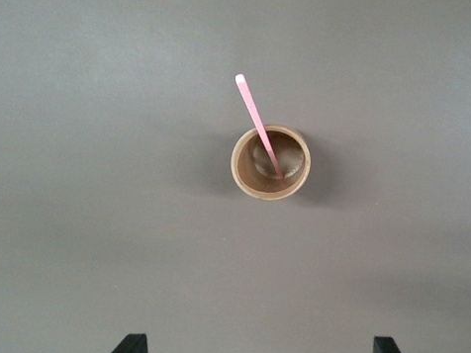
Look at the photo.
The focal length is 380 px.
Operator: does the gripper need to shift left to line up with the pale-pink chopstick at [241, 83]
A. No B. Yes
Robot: B. Yes
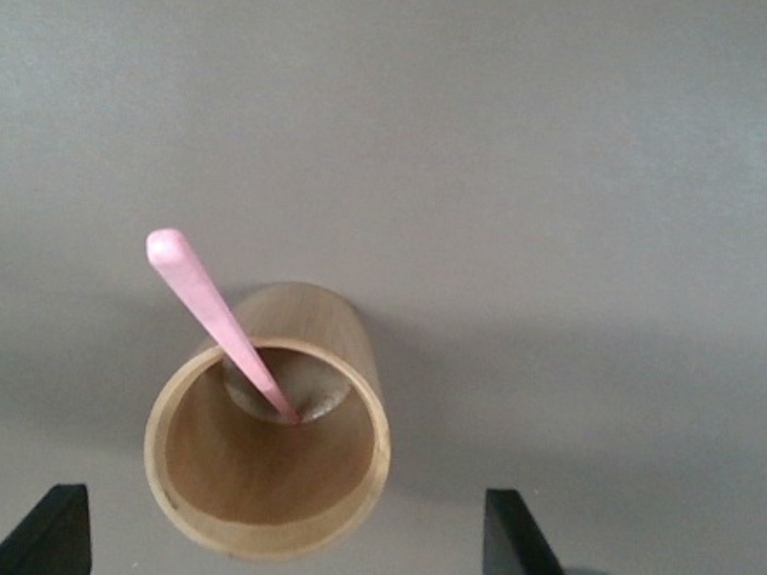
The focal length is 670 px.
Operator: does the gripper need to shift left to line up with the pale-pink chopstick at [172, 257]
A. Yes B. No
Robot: A. Yes
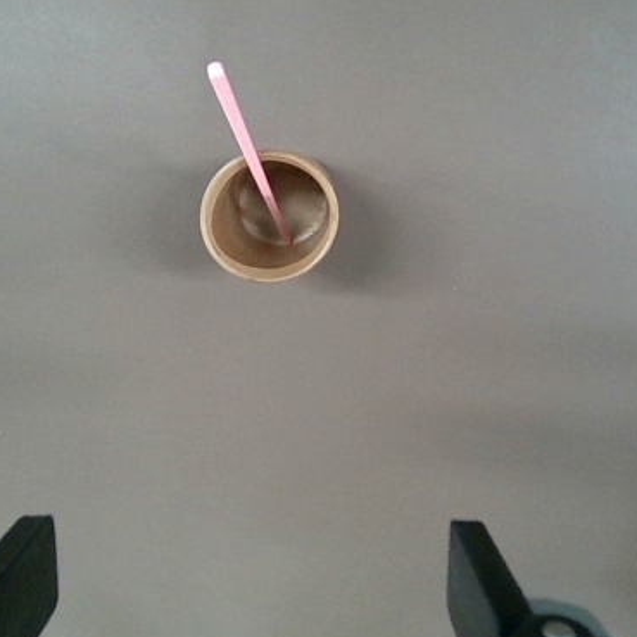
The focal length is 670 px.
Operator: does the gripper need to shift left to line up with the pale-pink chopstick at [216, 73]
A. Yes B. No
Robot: A. Yes
